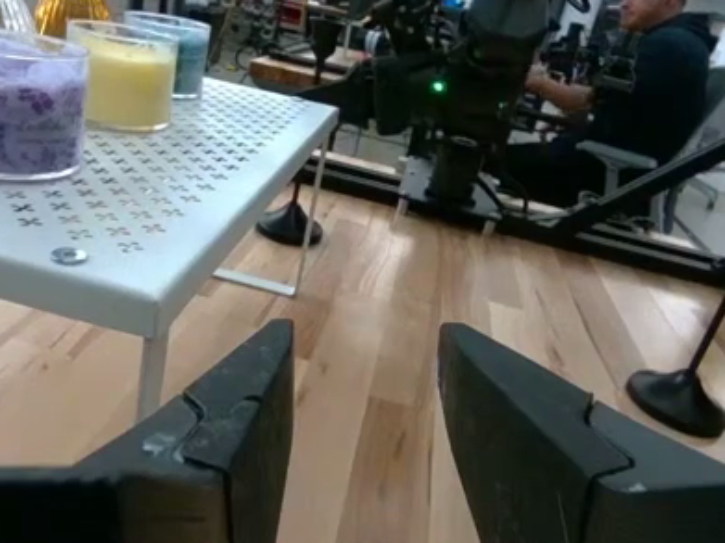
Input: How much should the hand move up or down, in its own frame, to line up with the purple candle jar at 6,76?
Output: 4.3 centimeters up
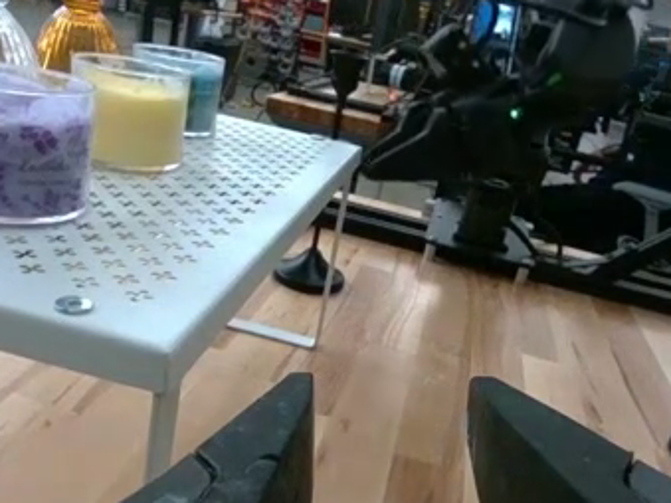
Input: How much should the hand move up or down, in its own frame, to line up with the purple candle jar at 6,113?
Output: 4.3 centimeters up
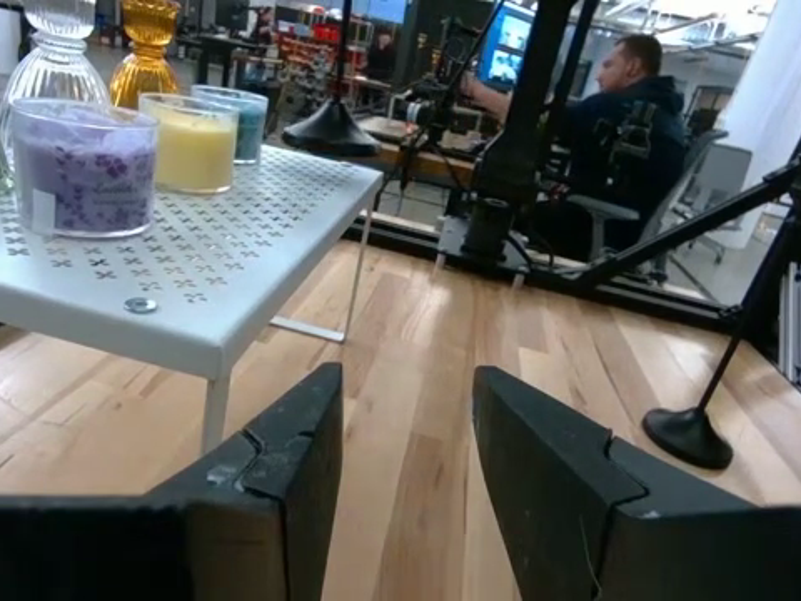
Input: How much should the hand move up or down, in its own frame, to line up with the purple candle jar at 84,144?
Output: 4.3 centimeters up
